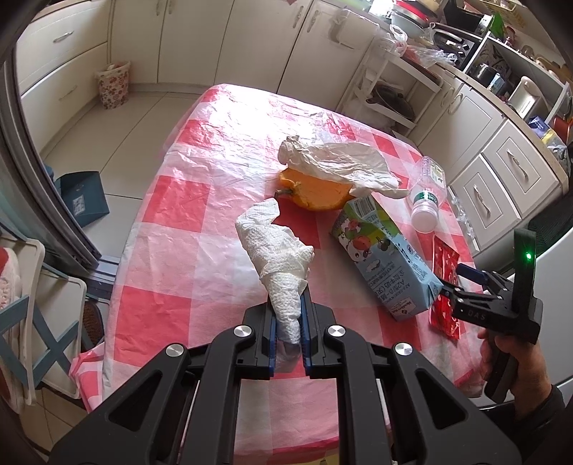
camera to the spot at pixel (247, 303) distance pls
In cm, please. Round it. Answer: 16 cm.
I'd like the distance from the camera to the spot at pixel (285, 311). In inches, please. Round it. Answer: 4 in.
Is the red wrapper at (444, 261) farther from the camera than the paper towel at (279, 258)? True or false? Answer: True.
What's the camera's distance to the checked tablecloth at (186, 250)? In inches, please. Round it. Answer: 6 in.
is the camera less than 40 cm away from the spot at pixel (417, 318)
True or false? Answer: True.
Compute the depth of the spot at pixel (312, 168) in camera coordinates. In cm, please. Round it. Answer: 20 cm.
